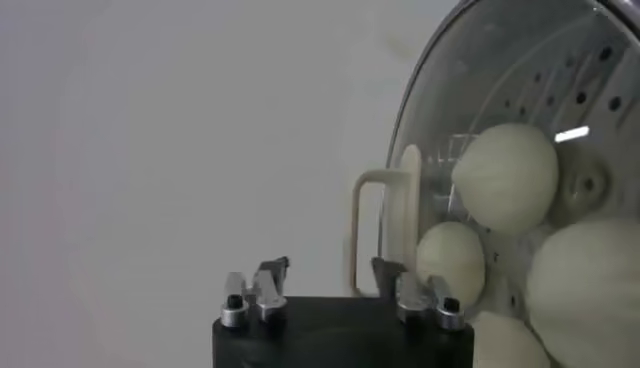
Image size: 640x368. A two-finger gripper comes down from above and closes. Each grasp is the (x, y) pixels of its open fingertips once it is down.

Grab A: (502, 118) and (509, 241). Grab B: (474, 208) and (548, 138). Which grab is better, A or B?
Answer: A

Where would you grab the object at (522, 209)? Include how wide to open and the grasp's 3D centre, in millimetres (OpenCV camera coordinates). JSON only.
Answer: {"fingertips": [[491, 234], [522, 116]], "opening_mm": 88, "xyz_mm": [132, -5, 234]}

